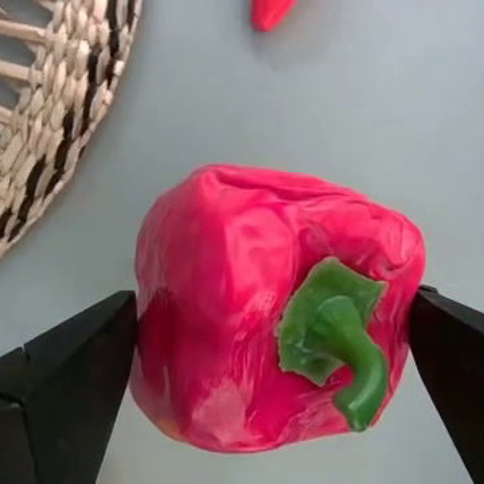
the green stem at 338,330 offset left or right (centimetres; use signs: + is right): 0.9
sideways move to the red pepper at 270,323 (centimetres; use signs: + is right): -0.5
